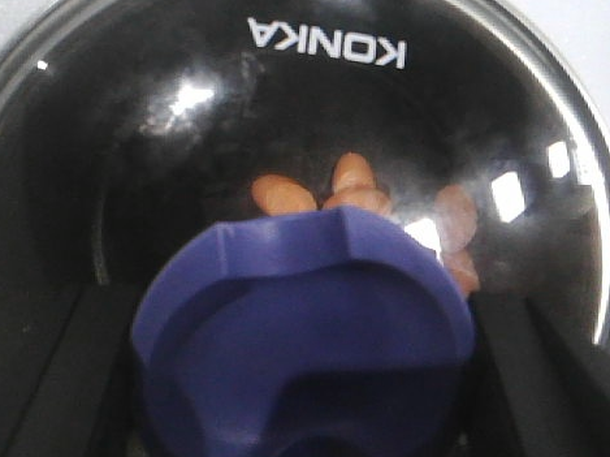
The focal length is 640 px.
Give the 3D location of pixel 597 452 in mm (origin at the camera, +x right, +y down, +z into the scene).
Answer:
(36, 28, 82)

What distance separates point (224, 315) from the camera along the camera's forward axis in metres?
0.097

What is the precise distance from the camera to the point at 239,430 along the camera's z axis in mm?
101

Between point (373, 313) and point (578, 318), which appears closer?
point (373, 313)

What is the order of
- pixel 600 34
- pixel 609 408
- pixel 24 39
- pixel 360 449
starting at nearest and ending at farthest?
pixel 609 408 → pixel 360 449 → pixel 24 39 → pixel 600 34

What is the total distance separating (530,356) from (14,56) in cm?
12.7

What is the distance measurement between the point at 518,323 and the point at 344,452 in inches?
1.34

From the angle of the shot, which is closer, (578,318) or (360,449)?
(360,449)

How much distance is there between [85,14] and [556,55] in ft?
0.374

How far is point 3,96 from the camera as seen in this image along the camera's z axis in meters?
0.148

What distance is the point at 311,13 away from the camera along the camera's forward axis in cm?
15.1

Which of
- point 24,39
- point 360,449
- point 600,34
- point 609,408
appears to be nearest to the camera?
point 609,408

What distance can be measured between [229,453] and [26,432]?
33 millimetres

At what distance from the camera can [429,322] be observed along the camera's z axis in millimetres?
98

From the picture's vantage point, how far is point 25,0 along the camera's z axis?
0.229m

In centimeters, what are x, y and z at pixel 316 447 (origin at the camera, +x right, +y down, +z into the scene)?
(0.2, 3.3, 9.9)

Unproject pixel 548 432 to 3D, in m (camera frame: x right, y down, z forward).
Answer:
(0.031, 0.026, 0.084)

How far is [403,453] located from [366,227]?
37mm

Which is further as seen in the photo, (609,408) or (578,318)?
(578,318)

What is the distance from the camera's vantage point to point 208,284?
0.093 metres

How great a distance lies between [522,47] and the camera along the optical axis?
153 millimetres

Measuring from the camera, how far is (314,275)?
96 mm

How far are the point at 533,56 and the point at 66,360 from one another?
0.407 ft
